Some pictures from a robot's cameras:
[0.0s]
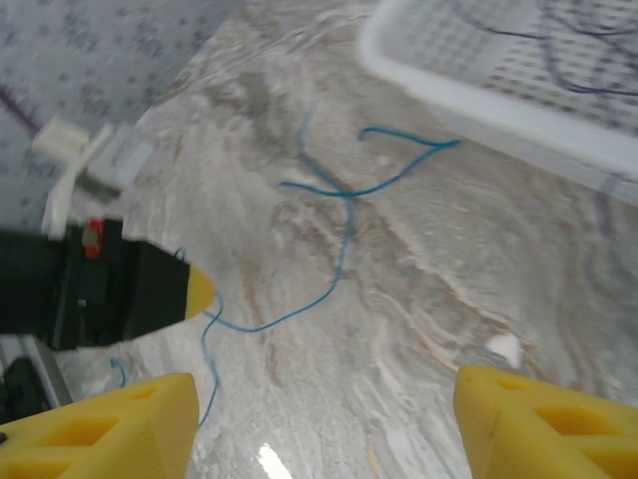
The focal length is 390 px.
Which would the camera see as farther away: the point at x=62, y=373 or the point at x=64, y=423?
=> the point at x=62, y=373
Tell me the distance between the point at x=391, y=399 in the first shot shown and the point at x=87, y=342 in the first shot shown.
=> 19 cm
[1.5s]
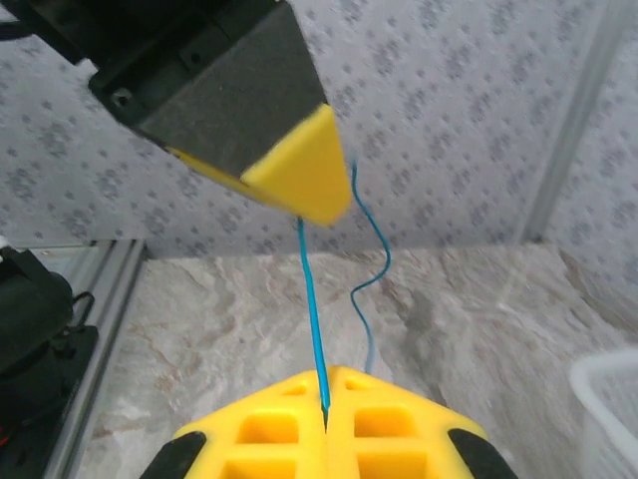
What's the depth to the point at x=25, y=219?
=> 58 cm
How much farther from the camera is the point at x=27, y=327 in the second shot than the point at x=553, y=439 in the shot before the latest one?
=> 22 cm
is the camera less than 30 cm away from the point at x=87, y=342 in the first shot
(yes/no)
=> yes
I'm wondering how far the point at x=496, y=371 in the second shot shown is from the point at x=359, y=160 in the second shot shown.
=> 37 cm
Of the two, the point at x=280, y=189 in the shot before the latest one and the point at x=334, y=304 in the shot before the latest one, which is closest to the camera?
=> the point at x=334, y=304 in the shot before the latest one
